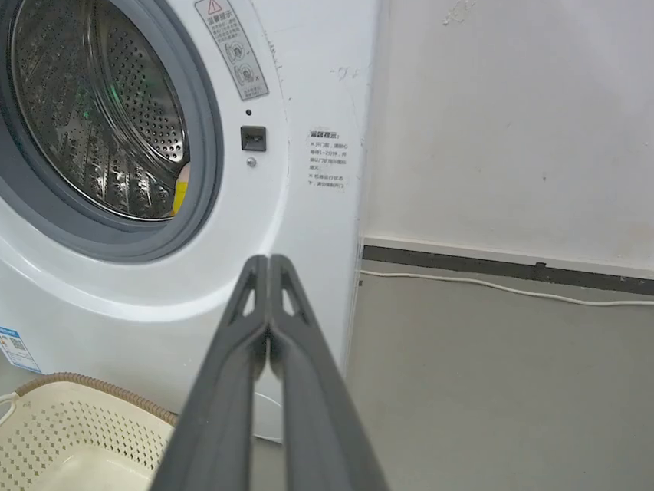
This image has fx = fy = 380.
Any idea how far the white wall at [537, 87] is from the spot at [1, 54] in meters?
0.845

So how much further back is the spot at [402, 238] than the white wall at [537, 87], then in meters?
0.214

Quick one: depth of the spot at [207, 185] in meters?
0.354

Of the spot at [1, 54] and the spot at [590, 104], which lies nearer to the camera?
spot at [1, 54]

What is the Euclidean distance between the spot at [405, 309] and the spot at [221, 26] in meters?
0.707

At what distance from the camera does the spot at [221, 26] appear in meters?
0.279

